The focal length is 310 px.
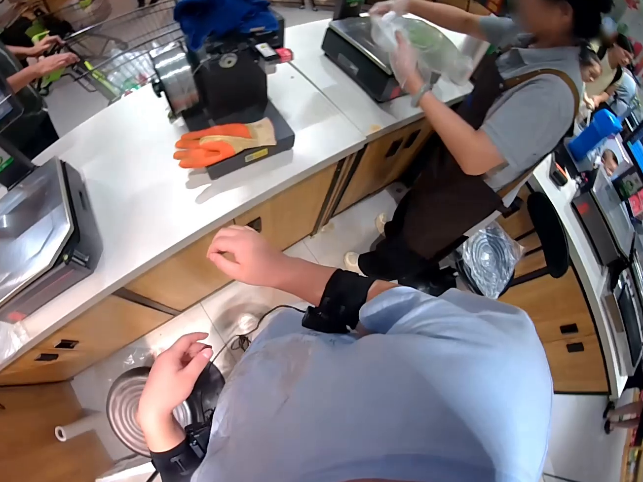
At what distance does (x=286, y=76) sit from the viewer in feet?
2.92

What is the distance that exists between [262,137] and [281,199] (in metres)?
0.25

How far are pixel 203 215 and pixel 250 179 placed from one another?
15.5cm

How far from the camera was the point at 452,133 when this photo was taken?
543mm

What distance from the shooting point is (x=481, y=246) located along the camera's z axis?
1.13m

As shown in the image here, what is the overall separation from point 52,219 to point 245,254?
1.572 feet

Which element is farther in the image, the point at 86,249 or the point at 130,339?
the point at 130,339

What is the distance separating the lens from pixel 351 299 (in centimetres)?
41.7

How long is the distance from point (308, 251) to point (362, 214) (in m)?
0.38

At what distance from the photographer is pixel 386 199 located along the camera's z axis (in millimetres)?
1717

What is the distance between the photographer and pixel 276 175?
78.8cm

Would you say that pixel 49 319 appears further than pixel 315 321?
Yes

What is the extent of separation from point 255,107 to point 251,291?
977mm

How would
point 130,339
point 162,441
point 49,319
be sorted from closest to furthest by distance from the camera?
point 162,441 → point 49,319 → point 130,339

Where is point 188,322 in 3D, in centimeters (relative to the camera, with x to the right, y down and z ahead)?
(-62.7, 39.2, 131.7)

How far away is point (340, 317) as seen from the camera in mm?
443

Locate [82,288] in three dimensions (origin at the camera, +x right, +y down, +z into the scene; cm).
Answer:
(-60.5, 11.9, 59.6)

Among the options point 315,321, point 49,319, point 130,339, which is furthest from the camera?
point 130,339

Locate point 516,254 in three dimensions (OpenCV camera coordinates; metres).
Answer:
(0.852, 0.044, 1.118)

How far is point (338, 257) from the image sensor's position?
1.59 m

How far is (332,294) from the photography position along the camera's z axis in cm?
42.8

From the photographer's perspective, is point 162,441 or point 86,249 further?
point 86,249

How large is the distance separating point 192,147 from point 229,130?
102mm
